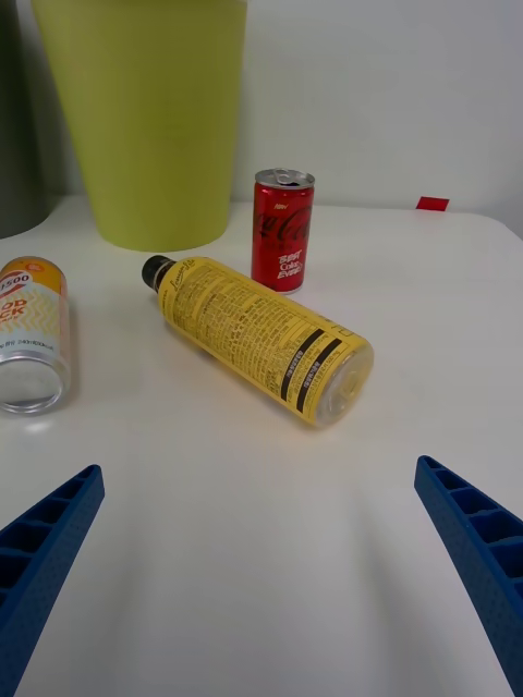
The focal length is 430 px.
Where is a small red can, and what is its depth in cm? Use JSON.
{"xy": [282, 207], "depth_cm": 35.7}
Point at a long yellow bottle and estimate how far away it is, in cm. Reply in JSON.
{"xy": [311, 366], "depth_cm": 24.8}
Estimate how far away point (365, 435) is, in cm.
28.1
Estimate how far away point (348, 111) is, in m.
0.551
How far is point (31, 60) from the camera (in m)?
0.493
